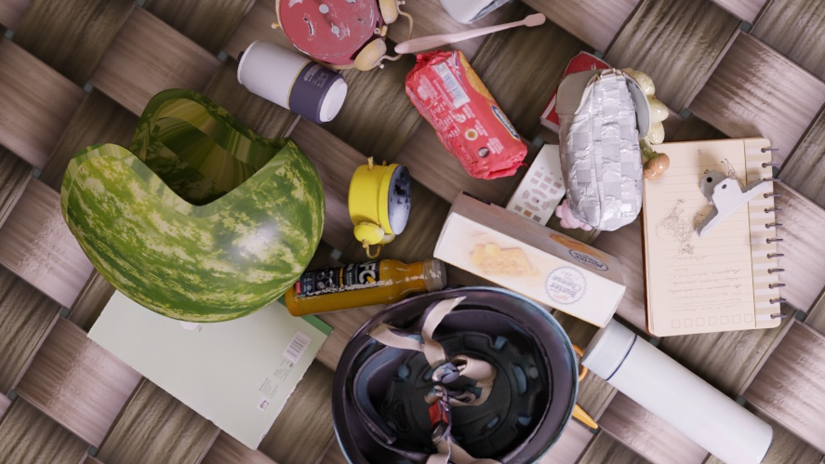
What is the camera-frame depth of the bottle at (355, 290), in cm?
101.2
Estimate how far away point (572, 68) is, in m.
0.97
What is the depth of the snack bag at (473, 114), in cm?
99.2
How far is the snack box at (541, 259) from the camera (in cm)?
96.0
